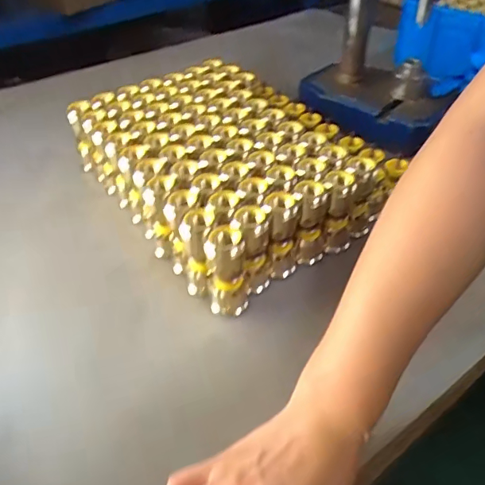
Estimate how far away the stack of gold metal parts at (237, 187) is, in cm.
51.7
